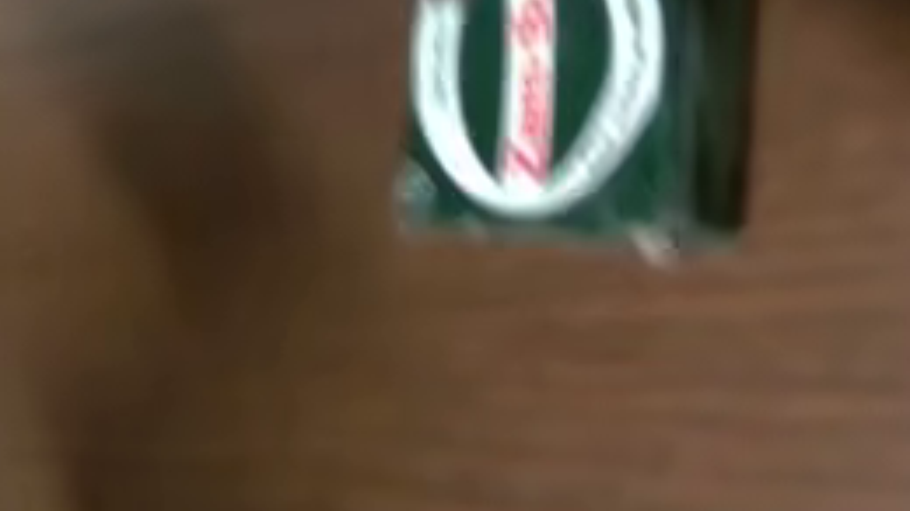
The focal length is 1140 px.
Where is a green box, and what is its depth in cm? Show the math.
Location: (582, 40)
Opposite edges: (414, 44), (750, 61)
Size in pixels = sqrt((750 - 414)**2 + (61 - 44)**2) = 336 px
Actual size ~ 6.3 cm
Distance = focal length * actual size / size in pixels = 1140 * 6.3 / 336 = 21.4 cm
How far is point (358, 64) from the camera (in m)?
0.271
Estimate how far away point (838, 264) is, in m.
0.189
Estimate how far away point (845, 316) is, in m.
0.187
